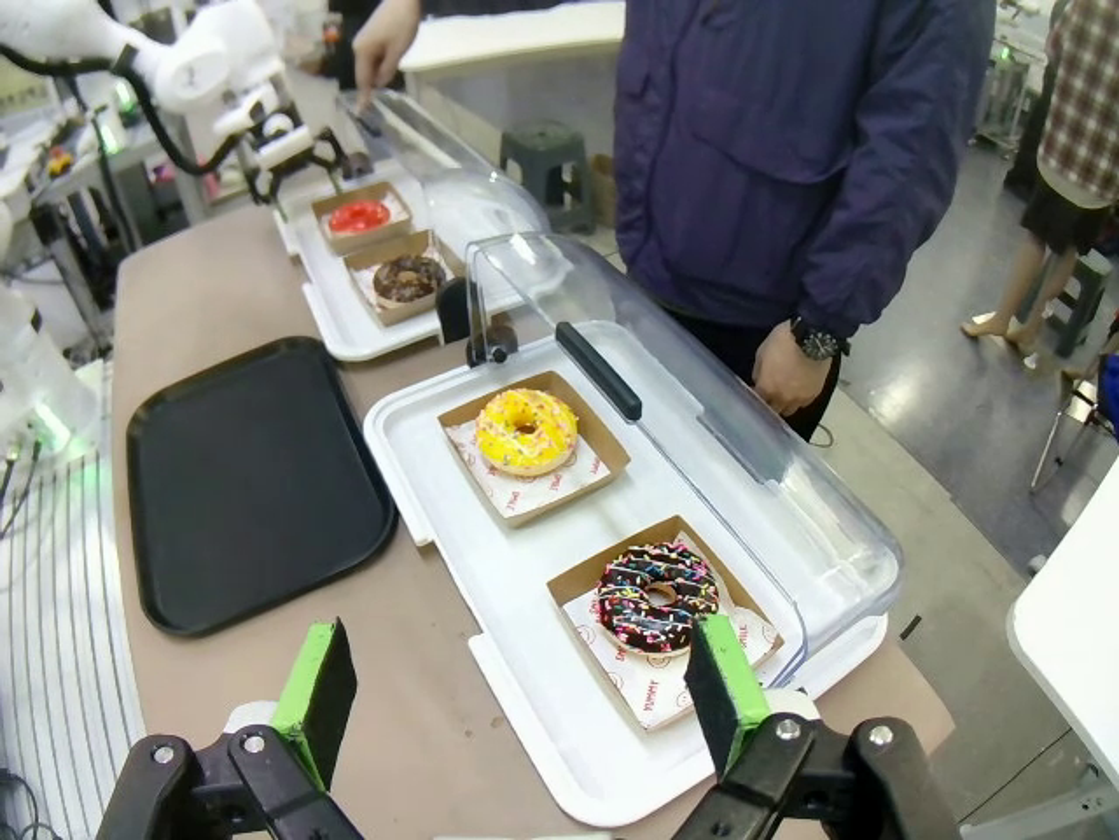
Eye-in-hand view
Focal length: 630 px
(1) Across, is the donut @ (647, 629) bigger than 8.1 inches?
A) Yes B) No
Solution: B)
(2) Range to the shallow square brown cardboard tray @ (600, 438)?
A) 16 inches B) 23 inches
Solution: B)
(3) Is the donut @ (647, 629) nearer to the camera than the black tray @ (257, 494), or the other way round?
A) the donut B) the black tray
Solution: A)
